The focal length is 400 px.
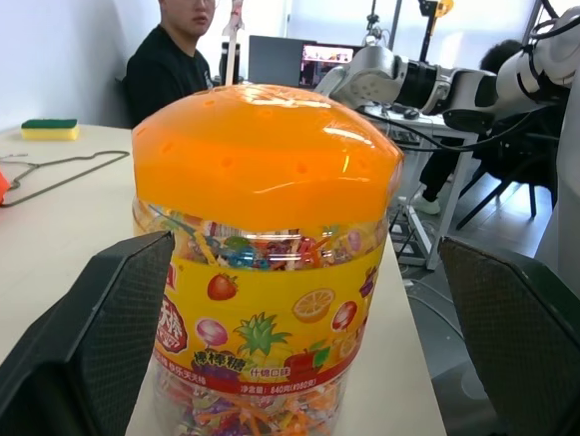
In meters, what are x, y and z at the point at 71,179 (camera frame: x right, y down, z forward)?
(-0.349, -0.062, 0.618)

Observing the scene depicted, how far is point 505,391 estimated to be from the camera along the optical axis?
0.074 meters

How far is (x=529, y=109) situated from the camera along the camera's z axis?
17.37 inches

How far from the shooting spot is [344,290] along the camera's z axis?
17.0 cm

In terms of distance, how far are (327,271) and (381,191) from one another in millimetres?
38

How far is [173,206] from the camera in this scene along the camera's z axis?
151 mm

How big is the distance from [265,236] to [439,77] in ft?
1.391

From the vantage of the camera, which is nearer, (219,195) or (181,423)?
(219,195)

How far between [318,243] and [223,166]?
4.6cm

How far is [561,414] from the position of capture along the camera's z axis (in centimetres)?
6.2

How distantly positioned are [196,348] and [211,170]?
0.083 metres

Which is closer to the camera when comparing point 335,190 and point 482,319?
point 482,319

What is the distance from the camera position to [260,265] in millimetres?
150

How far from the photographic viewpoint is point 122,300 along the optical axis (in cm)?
6.8

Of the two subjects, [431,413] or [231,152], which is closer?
[231,152]

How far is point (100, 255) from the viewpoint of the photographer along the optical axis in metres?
0.075

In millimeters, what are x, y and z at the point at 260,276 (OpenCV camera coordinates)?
(-12, 22, 152)

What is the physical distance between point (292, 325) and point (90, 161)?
0.677 metres

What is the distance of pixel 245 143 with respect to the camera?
146 millimetres

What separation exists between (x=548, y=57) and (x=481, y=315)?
0.408 m

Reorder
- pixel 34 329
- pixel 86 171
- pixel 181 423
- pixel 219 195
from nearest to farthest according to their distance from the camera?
pixel 34 329 → pixel 219 195 → pixel 181 423 → pixel 86 171

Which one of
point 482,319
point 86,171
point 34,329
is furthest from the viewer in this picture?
point 86,171

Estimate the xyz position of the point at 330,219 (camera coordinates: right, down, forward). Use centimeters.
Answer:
(1.5, 0.1, 14.8)
